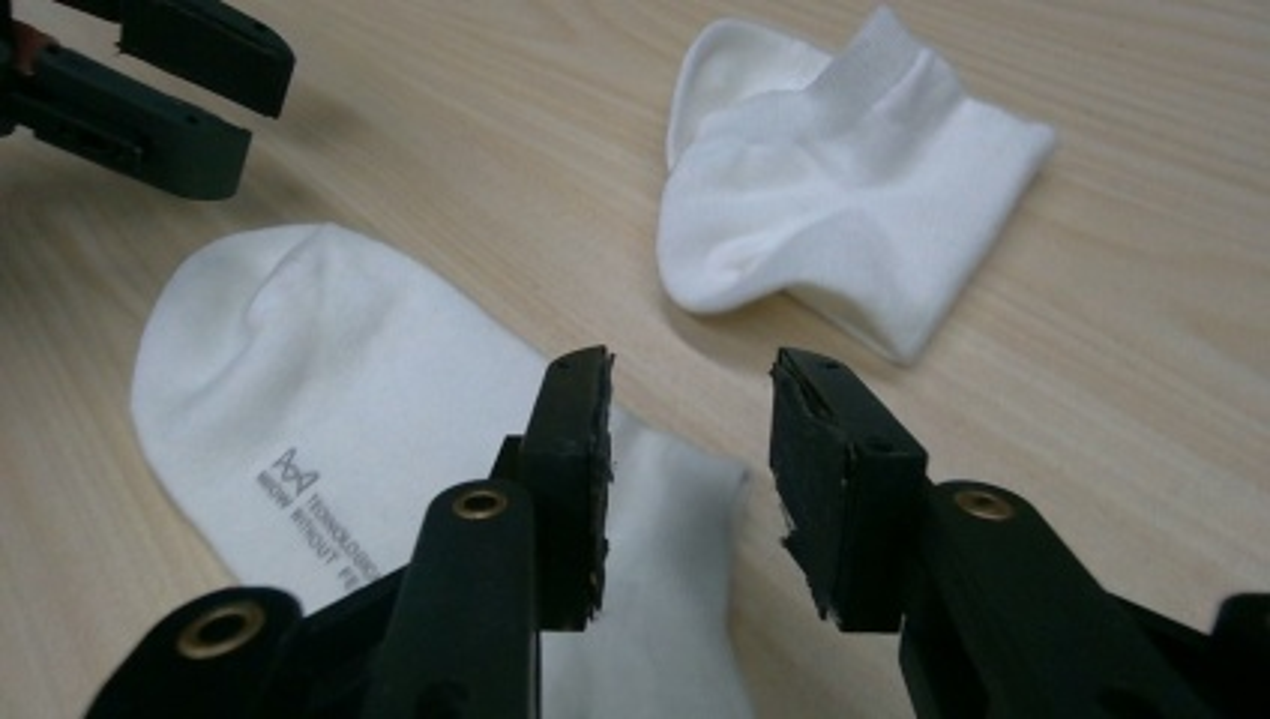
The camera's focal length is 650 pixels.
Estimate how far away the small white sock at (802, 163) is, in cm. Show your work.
Real size ≈ 8.9 cm
Endpoints: (668, 131), (1009, 214)
Size in the image = √((1009 - 668)² + (214 - 131)²) = 351 px
Distance from the camera = focal length × real size / size in the image = 650 × 8.9 / 351 = 16.5 cm
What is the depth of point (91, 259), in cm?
19.9
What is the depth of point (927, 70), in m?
0.162
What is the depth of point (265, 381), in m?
0.159
